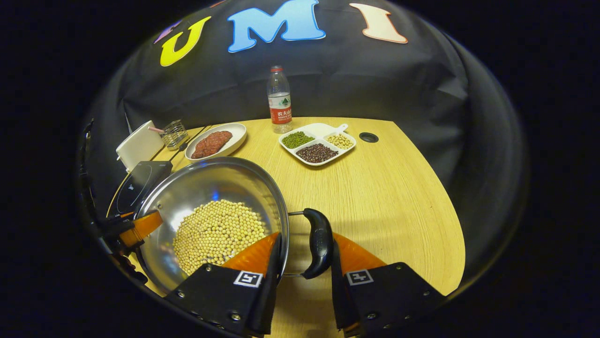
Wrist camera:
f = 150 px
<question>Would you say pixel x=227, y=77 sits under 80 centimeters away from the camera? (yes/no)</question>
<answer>yes</answer>
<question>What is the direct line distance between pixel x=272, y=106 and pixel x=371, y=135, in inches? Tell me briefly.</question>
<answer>As the crow flies, pixel x=272, y=106 to pixel x=371, y=135 is 11.3 inches.</answer>
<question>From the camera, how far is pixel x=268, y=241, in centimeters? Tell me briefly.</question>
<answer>The z-distance from the camera to pixel x=268, y=241 is 11.8 centimeters.</answer>
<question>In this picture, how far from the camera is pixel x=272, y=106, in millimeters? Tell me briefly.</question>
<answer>In camera coordinates, pixel x=272, y=106 has a depth of 357 millimeters.</answer>
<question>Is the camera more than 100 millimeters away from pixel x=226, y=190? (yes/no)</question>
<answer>yes</answer>
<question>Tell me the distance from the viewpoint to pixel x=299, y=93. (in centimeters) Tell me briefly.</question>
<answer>Pixel x=299, y=93 is at a depth of 43.3 centimeters.</answer>
